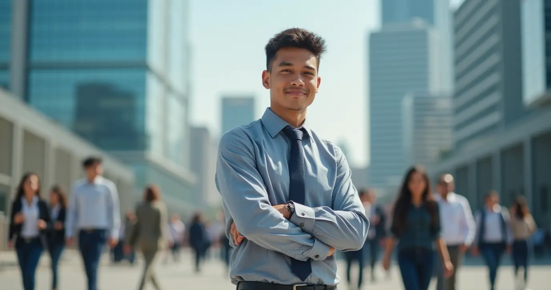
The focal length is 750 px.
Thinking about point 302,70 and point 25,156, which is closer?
point 302,70

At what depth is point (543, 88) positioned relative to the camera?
188 ft

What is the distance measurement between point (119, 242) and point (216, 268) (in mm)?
7466

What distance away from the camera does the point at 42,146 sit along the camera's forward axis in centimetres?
3950

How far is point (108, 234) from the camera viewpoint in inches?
413

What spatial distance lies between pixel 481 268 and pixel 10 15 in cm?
6604

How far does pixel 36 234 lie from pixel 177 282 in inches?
310

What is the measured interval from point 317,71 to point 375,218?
14.5 m

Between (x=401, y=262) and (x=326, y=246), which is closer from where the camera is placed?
(x=326, y=246)

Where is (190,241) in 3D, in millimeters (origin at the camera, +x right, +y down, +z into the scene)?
(-2924, 3323, 25641)

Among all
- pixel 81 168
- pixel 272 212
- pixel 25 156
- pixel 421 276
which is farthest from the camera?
pixel 81 168

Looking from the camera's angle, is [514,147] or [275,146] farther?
[514,147]

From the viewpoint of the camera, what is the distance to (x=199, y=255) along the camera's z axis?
2467 centimetres

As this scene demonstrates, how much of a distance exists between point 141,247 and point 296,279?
32.4ft

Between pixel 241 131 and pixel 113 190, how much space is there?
7830mm

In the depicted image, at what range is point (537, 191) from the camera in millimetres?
51344

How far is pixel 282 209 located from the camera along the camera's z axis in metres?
3.11

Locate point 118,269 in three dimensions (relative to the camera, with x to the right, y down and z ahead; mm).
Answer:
(-5543, 4385, 26312)

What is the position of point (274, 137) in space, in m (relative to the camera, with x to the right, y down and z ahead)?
(0.00, -0.03, 3.31)

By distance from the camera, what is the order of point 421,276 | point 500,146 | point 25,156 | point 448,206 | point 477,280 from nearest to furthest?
1. point 421,276
2. point 448,206
3. point 477,280
4. point 25,156
5. point 500,146

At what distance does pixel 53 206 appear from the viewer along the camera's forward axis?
14336 millimetres

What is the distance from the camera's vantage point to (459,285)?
16234 mm

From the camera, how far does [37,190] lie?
437 inches
